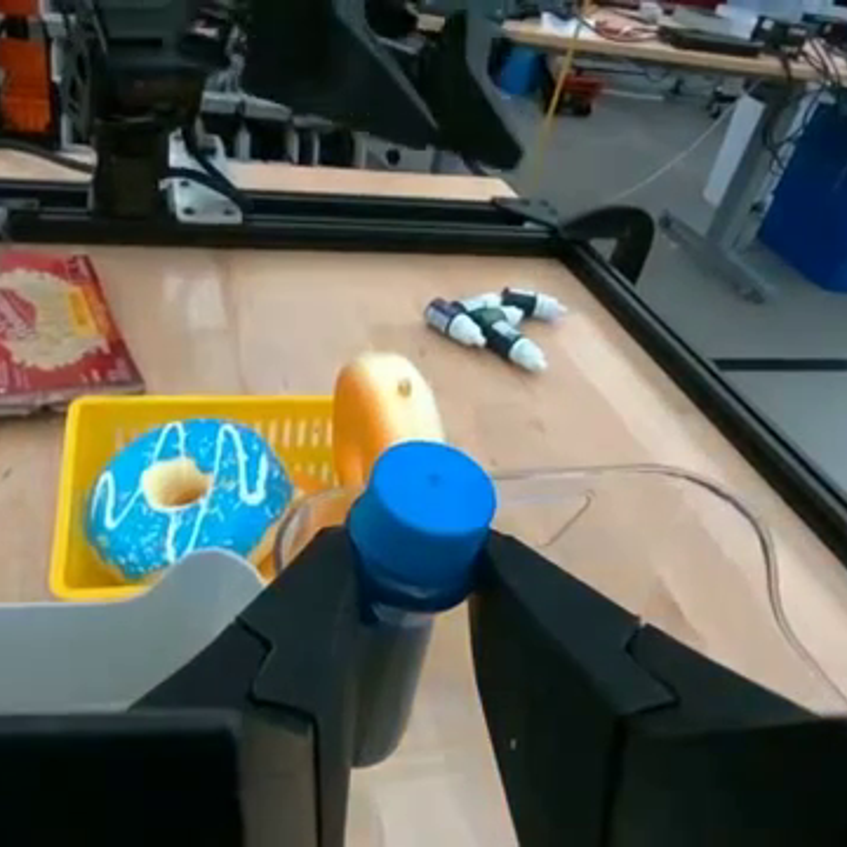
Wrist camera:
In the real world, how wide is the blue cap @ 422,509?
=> 0.6 inches
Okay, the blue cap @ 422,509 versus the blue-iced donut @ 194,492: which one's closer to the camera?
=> The blue cap
